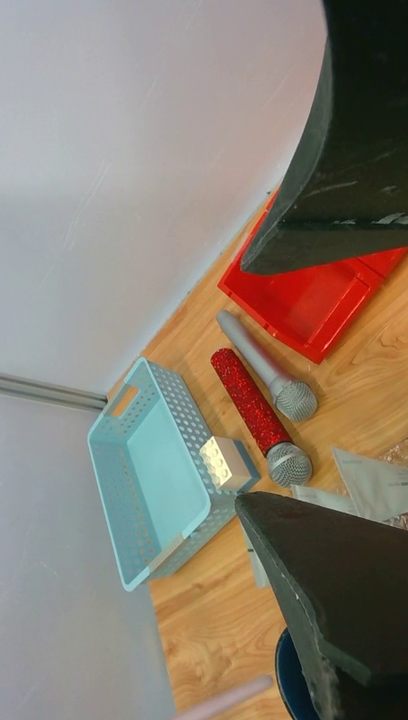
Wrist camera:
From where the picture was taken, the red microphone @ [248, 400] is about 512mm away.
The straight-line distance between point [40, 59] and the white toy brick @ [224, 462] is 528mm.
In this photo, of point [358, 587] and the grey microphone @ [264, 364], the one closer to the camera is point [358, 587].
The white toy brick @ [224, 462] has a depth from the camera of 485mm.
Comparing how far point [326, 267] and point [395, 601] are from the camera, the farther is point [326, 267].
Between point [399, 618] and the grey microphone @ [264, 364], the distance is 440mm.
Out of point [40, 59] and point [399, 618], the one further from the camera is point [40, 59].
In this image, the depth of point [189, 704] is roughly 499mm.
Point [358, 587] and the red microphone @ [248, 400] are 429mm apart.
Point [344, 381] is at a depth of 458mm.
